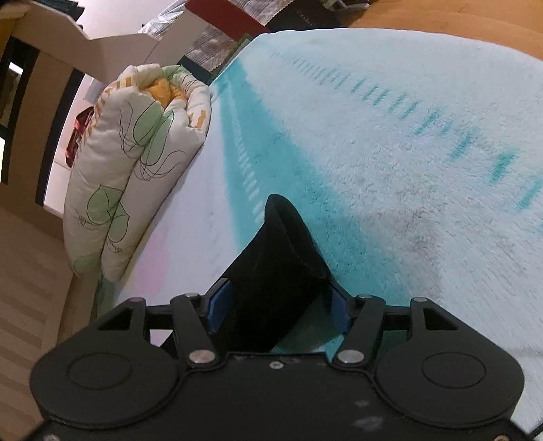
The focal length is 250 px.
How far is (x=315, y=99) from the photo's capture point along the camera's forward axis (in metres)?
0.253

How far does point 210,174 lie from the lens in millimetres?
409

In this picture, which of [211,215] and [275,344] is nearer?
[275,344]

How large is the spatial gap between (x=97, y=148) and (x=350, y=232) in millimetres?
614

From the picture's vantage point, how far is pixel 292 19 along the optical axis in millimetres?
1007

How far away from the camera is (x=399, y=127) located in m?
0.154

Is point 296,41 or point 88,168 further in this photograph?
point 88,168

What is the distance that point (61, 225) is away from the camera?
1.007m

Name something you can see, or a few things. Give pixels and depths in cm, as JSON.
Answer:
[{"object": "pants", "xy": [278, 257], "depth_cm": 15.9}]

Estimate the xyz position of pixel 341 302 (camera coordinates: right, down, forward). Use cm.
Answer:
(2.6, 3.2, 9.9)

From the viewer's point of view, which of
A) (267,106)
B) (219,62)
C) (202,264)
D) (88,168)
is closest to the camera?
(202,264)

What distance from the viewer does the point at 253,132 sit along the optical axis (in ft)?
1.125

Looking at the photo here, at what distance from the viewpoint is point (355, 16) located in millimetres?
993

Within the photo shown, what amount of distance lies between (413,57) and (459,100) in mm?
79

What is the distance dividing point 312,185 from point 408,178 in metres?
0.084

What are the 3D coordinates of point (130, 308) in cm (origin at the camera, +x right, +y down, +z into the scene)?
(-5.4, 3.0, 7.7)

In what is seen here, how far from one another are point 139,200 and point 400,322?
637 mm

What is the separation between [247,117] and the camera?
0.390 meters
